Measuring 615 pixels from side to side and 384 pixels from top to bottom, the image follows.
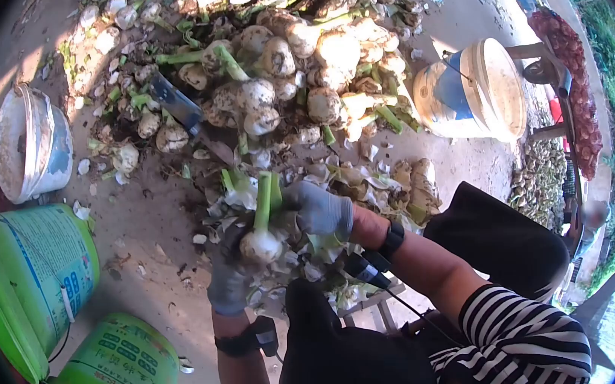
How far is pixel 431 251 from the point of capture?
27.7 cm

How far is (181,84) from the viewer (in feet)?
1.154

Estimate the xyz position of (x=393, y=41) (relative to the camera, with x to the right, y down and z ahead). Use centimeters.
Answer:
(21.3, -37.8, 46.0)

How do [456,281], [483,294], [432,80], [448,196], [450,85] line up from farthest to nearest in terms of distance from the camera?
[448,196]
[432,80]
[450,85]
[456,281]
[483,294]

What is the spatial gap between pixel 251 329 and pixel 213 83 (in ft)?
1.344

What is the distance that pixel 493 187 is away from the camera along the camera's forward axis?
747mm

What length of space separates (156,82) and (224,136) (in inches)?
7.24

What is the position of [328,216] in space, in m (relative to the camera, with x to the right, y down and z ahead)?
(0.026, 0.030, 0.288)

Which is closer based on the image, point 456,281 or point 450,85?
point 456,281

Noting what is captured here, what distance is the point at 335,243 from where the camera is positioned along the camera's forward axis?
17.08 inches

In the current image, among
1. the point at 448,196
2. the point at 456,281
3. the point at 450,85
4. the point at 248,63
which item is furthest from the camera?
the point at 448,196

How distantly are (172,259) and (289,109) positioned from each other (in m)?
0.399

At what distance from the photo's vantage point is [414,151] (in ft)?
1.912

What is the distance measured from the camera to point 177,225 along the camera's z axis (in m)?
0.432

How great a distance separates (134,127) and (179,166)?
13.6cm

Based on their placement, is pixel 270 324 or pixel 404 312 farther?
pixel 404 312

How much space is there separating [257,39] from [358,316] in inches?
27.48

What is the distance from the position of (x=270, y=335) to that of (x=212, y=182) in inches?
12.47

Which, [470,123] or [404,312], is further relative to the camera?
[404,312]

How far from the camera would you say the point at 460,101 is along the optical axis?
415 millimetres

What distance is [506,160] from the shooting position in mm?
784

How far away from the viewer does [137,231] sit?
40.5 cm

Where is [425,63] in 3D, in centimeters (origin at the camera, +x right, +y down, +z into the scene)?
(37.1, -40.7, 57.6)
